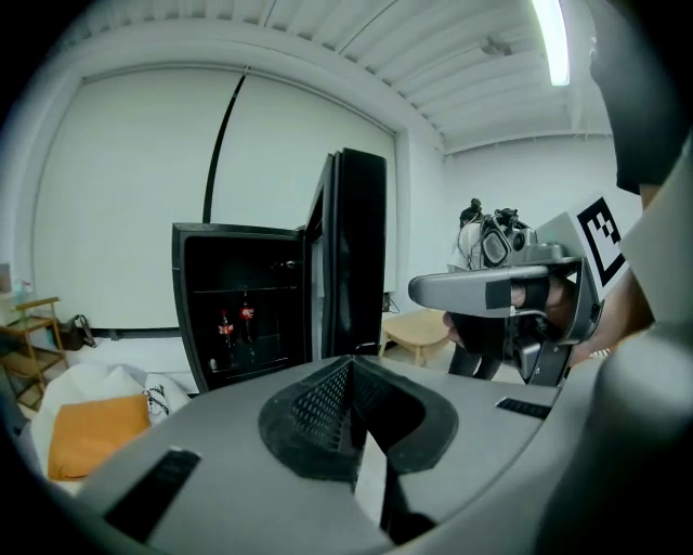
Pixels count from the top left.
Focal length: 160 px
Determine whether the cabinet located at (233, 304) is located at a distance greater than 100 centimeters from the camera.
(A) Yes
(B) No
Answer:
(B)
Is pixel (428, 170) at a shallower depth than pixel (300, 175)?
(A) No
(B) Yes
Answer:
(A)
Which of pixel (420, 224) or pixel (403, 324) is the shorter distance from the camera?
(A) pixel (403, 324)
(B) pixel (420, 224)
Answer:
(A)
